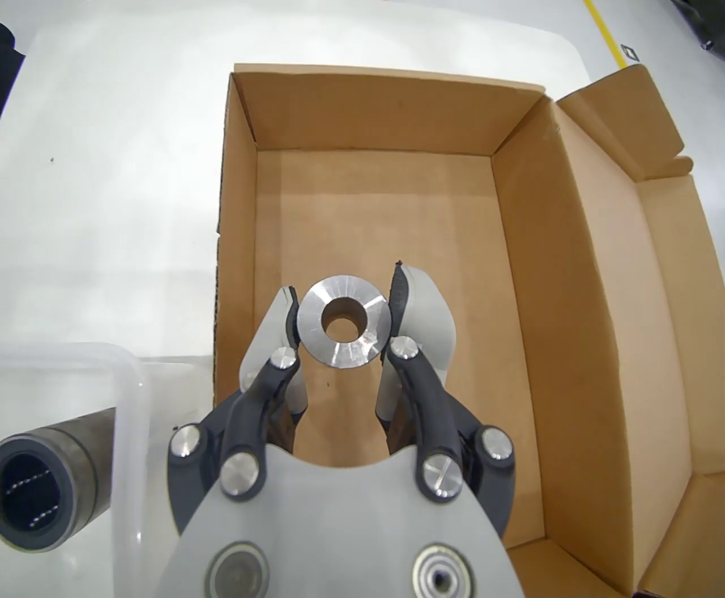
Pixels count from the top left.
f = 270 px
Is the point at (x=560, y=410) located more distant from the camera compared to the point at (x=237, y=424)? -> yes
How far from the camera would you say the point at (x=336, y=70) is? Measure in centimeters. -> 15.7 cm
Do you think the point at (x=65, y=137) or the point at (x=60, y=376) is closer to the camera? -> the point at (x=60, y=376)
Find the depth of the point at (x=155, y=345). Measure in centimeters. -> 17.9 cm
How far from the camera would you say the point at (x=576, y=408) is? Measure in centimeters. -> 16.2 cm
